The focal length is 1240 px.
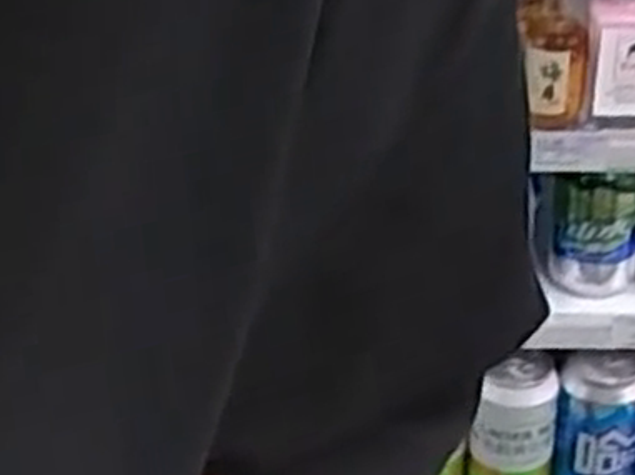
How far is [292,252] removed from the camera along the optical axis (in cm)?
27.6

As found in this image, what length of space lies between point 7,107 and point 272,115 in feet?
0.189

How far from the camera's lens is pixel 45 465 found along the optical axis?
9.62 inches

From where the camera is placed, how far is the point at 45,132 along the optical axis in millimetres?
222

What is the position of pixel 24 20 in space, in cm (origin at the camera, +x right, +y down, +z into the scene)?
(-5.0, -3.7, 21.3)

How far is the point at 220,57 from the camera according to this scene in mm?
241

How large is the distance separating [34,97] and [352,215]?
3.61 inches

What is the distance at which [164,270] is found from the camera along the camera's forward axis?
250 millimetres

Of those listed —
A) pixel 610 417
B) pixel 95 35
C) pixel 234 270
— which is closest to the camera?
pixel 95 35

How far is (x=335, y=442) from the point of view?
353mm

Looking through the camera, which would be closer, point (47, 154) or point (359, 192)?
point (47, 154)

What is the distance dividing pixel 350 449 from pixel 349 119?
0.416 feet

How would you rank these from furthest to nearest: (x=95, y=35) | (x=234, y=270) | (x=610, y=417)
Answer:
(x=610, y=417)
(x=234, y=270)
(x=95, y=35)

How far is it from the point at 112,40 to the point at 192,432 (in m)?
0.094

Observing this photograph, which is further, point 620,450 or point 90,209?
point 620,450

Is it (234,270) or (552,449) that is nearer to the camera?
(234,270)

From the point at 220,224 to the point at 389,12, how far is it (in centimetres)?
6.2

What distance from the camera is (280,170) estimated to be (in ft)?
0.847

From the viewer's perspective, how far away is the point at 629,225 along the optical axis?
90.8 cm

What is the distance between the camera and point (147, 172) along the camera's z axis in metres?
0.238

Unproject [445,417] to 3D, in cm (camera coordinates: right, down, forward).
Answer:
(4.4, 6.1, 41.8)

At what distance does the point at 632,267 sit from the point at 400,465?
562 mm

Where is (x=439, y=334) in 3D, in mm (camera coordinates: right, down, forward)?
(35, 28, 353)
